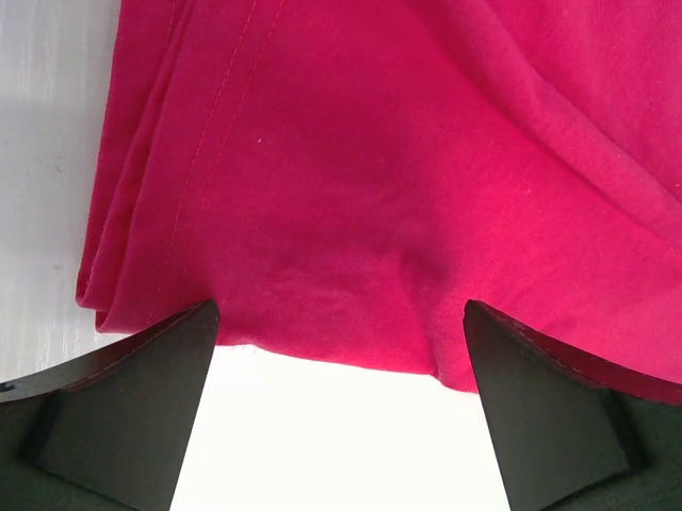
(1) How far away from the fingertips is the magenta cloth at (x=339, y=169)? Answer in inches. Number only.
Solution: 2.0
